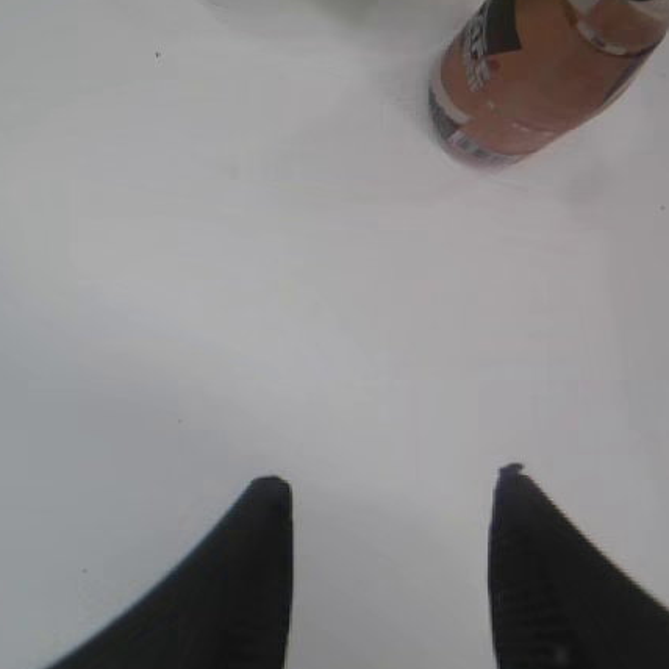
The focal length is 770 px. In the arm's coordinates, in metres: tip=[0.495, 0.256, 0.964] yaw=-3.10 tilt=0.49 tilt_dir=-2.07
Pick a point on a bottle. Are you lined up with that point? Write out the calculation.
Bottle: at (550, 50)
Spot straight below the gripper: (258, 430)
Gap right in the image: about 0.078 m
Gap up in the image: about 0.125 m
Image right, in the arm's axes = (cos(yaw), sin(yaw)) = (cos(-3.10), sin(-3.10)) = (-0.999, -0.042)
Image up, in the arm's axes = (-sin(yaw), cos(yaw)) = (0.042, -0.999)
Move = gap right * image right + gap up * image up = 0.078 * (-0.999, -0.042) + 0.125 * (0.042, -0.999) = (-0.073, -0.128) m
Target = tip + move = (0.495, 0.256) + (-0.073, -0.128) = (0.422, 0.128) m
Distance to move = sqrt((-0.073)^2 + (-0.128)^2) = 0.147 m
Lined up (within 0.02 m)? 0.147 >= 0.02, so no
